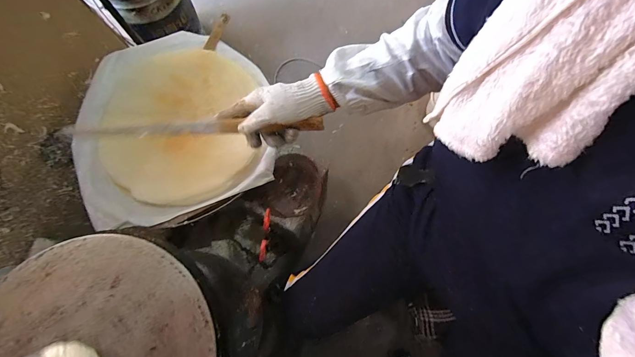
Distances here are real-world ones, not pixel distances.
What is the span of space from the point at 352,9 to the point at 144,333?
5.139 ft

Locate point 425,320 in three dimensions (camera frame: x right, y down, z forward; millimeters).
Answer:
(210, 273, 591)

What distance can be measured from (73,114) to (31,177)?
19.4cm

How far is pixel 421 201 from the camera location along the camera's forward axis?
1.538 feet

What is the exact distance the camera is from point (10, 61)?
682 mm

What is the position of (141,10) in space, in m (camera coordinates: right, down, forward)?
(-0.617, -0.591, 1.089)

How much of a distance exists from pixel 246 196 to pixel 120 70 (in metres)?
0.444

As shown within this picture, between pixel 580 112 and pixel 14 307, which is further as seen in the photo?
pixel 14 307

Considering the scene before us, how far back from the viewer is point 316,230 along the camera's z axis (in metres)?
1.191

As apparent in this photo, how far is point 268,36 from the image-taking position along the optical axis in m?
1.448

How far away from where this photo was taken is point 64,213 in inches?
35.20

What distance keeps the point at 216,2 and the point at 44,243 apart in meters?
1.241

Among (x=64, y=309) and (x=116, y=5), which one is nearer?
(x=64, y=309)

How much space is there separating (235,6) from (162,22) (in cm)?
40.3

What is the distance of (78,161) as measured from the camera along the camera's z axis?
2.302ft

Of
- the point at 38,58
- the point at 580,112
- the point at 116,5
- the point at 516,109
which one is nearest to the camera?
the point at 580,112

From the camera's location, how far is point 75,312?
47.1 cm

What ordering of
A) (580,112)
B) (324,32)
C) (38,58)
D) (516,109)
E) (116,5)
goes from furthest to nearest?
1. (324,32)
2. (116,5)
3. (38,58)
4. (516,109)
5. (580,112)

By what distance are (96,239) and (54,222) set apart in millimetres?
522

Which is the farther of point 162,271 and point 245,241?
point 245,241

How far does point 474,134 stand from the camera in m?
0.238

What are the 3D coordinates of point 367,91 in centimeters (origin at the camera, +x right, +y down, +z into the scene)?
(7.3, -12.5, 43.8)

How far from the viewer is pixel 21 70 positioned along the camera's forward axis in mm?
706
